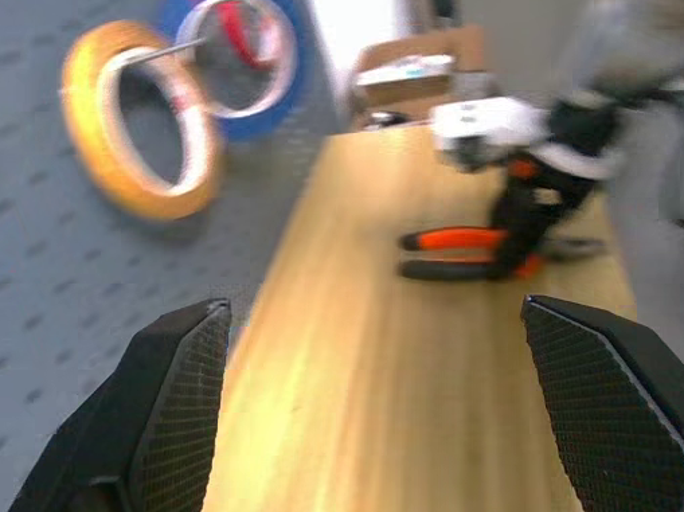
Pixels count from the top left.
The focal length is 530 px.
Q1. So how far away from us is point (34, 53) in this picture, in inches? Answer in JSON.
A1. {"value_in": 9.7}

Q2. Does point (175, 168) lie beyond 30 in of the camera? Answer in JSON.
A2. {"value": false}

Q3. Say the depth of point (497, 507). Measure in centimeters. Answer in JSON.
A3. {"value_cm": 27.2}

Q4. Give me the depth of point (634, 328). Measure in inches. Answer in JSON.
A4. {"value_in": 3.1}

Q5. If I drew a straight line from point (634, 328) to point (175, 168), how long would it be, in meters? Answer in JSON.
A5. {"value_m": 0.307}

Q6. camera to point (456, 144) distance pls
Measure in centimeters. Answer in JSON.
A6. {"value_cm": 34.1}

